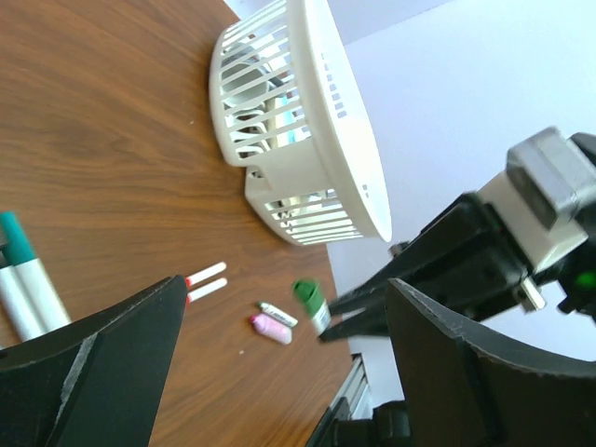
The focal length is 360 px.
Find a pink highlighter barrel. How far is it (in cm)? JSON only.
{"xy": [264, 323], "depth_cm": 44.6}
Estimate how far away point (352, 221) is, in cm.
49.6
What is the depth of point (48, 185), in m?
0.240
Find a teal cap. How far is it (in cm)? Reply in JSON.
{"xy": [17, 251], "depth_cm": 20.3}
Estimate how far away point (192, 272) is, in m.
0.360
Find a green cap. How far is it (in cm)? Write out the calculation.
Location: (307, 291)
Edge pixels: (300, 301), (319, 287)
Apparent size = sqrt((319 - 300)**2 + (301 - 287)**2) = 24 px
Physical size ~ 1.2 cm
Distance from the camera = focal length * physical size / apparent size = 360 * 1.2 / 24 = 18.0 cm
